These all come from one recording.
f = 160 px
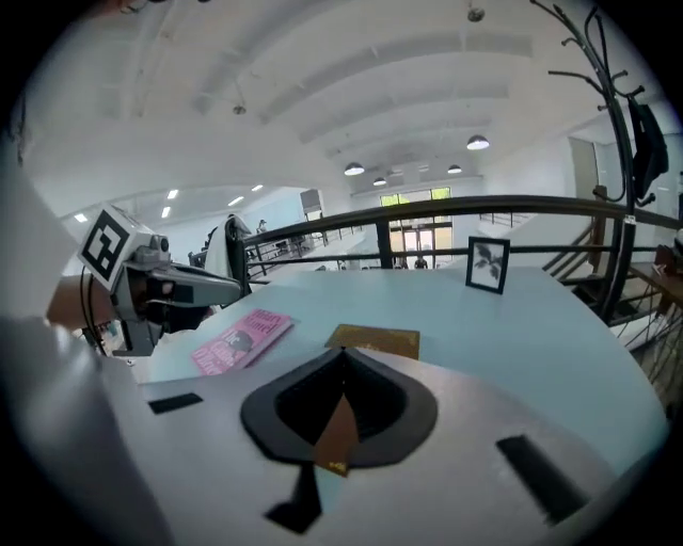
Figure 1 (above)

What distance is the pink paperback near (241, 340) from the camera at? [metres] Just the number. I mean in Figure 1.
0.335
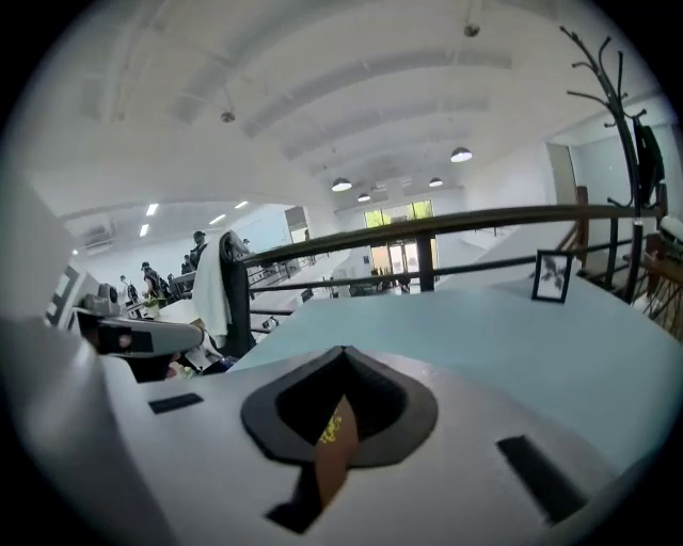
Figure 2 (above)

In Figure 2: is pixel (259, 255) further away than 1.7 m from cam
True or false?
false
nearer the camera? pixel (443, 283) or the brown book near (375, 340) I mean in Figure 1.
brown book near (375, 340)
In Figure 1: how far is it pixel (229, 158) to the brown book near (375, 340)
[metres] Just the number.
3.870
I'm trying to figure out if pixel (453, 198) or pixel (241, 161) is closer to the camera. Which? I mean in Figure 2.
pixel (241, 161)
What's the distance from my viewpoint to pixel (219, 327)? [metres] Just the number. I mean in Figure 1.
0.448
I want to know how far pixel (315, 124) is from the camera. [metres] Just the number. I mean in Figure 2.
2.983
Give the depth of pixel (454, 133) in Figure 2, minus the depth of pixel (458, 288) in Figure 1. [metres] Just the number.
2.755
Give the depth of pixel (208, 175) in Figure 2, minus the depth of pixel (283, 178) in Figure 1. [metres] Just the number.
-1.537
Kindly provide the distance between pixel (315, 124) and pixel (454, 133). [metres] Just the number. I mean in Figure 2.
3.760
